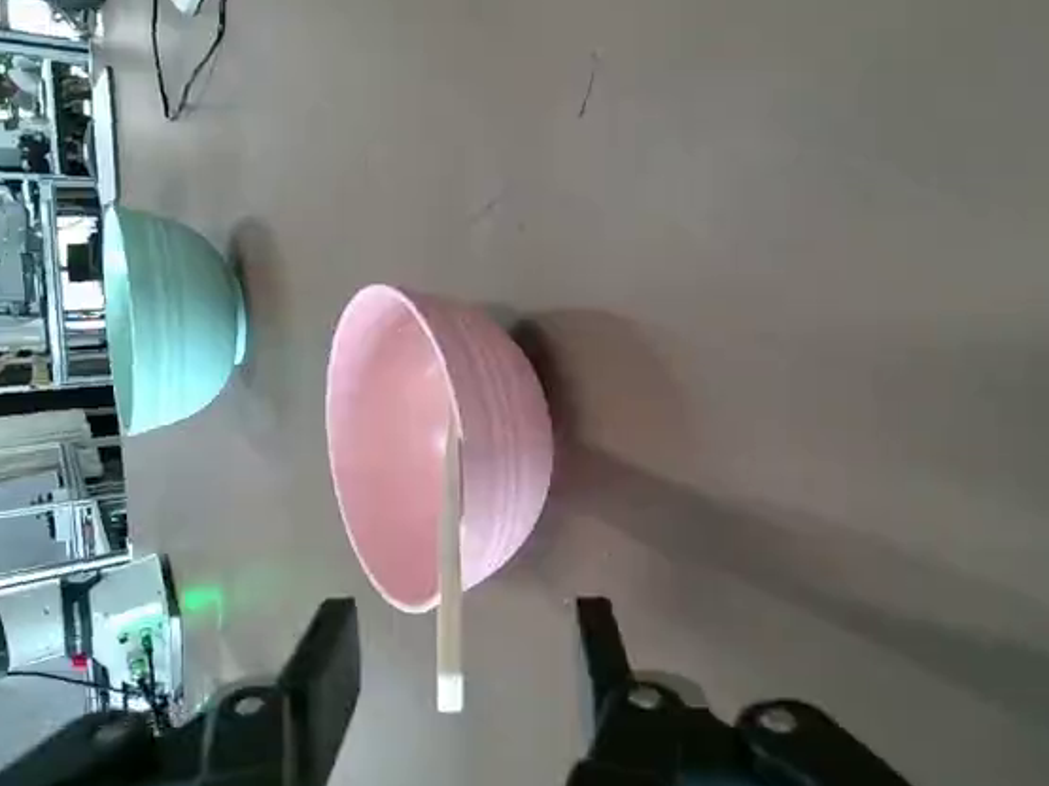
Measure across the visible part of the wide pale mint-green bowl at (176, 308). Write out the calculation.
Physical span ~ 16.4 cm
Opposite edges: (169, 220), (182, 418)
Span in the image = sqrt((182 - 169)**2 + (418 - 220)**2) = 198 px
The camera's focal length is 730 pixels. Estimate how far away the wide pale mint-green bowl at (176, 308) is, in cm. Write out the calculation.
Distance = focal length * physical span / span in the image = 730 * 16.4 / 198 = 60.5 cm
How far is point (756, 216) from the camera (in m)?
0.195
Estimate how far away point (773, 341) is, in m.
0.193
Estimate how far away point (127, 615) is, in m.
1.097
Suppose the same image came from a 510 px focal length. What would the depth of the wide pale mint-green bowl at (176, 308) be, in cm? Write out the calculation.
Distance = focal length * physical span / span in the image = 510 * 16.4 / 198 = 42.2 cm
